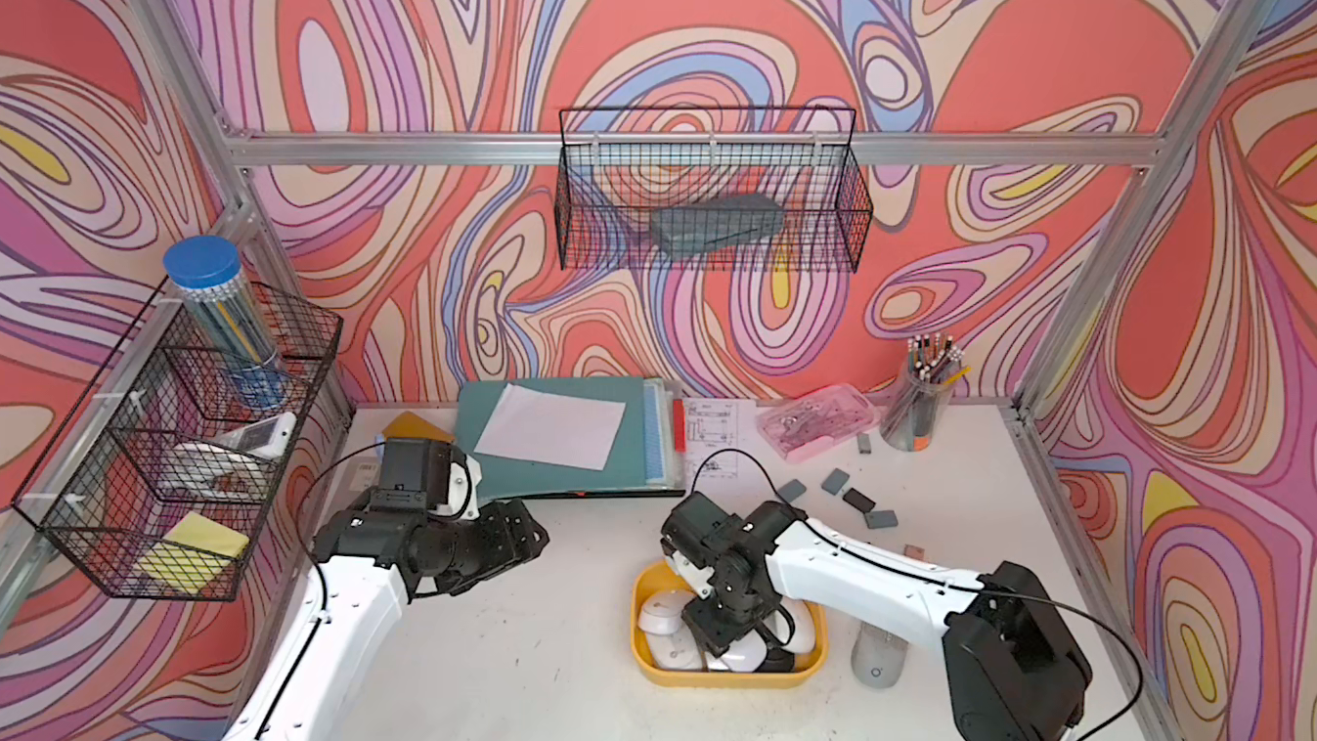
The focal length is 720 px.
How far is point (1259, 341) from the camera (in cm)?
78.6
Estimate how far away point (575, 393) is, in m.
1.197
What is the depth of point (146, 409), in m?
0.735
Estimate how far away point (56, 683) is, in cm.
67.2
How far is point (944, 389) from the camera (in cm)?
107.8
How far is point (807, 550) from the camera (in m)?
0.622
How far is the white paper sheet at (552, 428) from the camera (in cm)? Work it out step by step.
True span ≈ 21.5 cm
Edges: (488, 417), (617, 438)
Apparent span = √((617 − 488)² + (438 − 417)²) = 131 px
Depth = focal length × true span ÷ apparent span = 720 × 21.5 ÷ 131 = 118.2 cm
